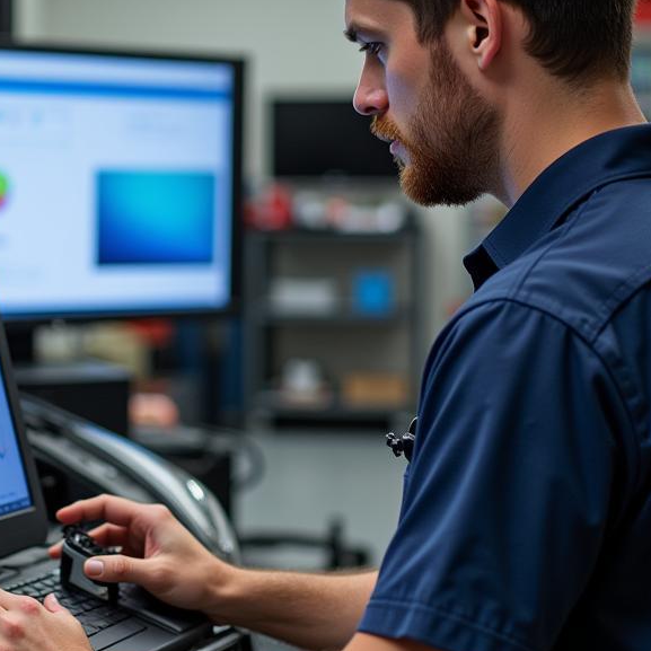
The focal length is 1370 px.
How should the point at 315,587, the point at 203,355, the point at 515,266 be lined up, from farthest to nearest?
the point at 203,355, the point at 315,587, the point at 515,266

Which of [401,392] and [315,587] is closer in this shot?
[315,587]

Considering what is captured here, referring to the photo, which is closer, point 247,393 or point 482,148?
point 482,148

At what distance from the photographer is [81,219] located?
2.81 metres

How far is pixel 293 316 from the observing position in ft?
29.1

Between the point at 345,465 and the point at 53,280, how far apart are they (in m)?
4.57

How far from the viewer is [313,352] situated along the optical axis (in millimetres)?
9503

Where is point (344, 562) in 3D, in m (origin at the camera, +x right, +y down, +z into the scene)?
(0.05, 0.67, 3.89)

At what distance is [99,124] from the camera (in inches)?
111

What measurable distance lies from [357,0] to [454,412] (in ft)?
1.39

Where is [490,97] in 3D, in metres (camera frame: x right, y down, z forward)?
(0.14, -0.20, 1.19)

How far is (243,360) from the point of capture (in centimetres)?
892

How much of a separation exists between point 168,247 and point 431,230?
665 cm

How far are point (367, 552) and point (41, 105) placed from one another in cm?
187

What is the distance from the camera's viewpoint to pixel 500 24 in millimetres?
1155

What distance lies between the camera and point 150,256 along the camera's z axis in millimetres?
2924

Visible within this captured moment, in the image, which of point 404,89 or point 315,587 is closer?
point 404,89

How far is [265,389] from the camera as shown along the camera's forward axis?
30.3ft

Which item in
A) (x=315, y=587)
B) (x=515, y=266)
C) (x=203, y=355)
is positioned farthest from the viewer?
(x=203, y=355)

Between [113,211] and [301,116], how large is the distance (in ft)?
21.9

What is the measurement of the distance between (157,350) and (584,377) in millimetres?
7549

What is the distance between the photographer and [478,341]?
1.04 meters

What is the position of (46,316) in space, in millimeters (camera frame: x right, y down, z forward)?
(-560, -18, 2728)
